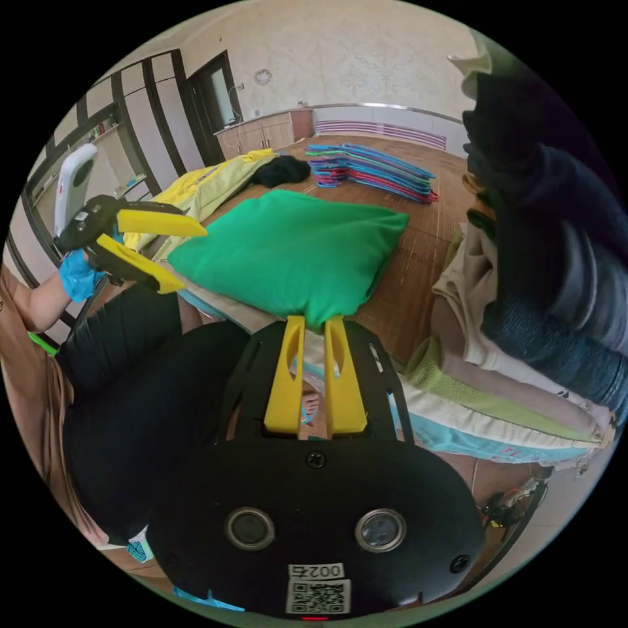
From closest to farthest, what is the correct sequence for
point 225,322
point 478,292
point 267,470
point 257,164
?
point 267,470
point 478,292
point 225,322
point 257,164

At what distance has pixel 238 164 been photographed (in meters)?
0.561

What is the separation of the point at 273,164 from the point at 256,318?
65.4cm

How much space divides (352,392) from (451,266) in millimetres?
275

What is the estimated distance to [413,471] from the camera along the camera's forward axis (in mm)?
39

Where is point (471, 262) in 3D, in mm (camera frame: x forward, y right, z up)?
(190, 209, 75)

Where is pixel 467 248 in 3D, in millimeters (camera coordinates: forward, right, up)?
(206, 221, 101)

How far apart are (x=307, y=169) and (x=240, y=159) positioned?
0.984ft

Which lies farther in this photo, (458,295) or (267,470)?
(458,295)

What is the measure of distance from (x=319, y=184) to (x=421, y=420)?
2.278ft

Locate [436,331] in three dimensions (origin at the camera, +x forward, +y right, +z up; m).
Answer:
(0.198, 0.147, -0.017)

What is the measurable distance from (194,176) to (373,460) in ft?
4.345

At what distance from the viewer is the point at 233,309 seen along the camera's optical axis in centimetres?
28.4

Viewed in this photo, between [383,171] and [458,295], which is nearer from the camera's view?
[458,295]

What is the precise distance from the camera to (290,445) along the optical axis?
0.048m

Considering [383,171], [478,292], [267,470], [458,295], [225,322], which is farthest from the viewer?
[383,171]

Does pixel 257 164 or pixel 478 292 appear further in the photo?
pixel 257 164

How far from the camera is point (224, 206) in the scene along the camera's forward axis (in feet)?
1.767

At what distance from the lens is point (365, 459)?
4.4 cm

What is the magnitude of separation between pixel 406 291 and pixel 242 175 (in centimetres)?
74.3

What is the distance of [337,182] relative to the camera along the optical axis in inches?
20.47

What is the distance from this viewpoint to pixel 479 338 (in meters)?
0.143

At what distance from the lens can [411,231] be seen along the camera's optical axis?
373 mm
